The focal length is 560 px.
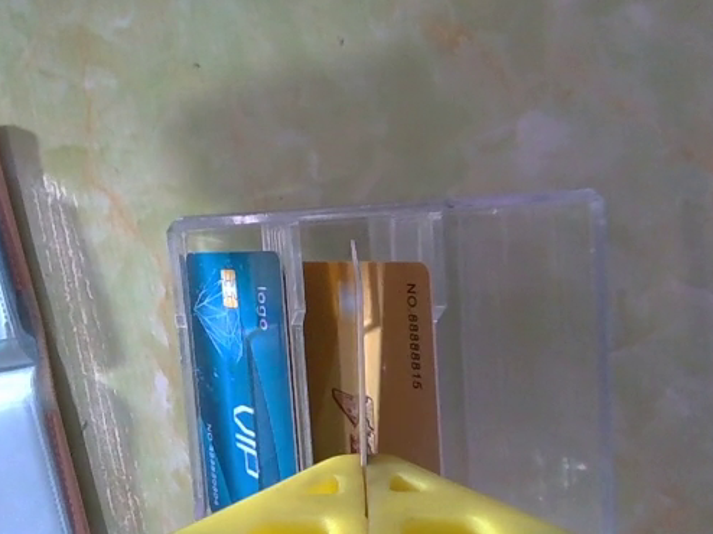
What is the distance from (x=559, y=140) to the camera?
0.577 ft

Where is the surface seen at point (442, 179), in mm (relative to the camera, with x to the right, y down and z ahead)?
(27, -28, 180)

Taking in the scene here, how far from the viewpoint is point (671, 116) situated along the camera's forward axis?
6.81 inches

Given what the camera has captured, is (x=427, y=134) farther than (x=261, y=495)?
Yes

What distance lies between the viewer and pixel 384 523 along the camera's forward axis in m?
0.068

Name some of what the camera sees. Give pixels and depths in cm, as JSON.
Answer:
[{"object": "tray", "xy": [523, 349], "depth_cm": 18.2}, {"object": "credit cards", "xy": [240, 378], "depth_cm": 15.9}]

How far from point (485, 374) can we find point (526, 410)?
0.018 metres

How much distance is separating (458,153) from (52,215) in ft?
0.451

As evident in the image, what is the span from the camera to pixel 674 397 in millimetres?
180

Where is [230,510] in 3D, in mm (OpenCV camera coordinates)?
(-16, 32, 73)

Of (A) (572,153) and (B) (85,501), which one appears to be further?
(B) (85,501)

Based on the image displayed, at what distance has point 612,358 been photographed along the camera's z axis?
18.0cm

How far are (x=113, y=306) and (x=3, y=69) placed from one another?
8.8cm

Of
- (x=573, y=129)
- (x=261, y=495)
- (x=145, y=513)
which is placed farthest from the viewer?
(x=145, y=513)

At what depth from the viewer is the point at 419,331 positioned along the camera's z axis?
0.420ft

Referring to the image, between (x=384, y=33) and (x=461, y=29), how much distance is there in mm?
24

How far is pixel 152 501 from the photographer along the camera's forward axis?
196 millimetres

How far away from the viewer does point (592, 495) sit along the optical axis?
0.605ft
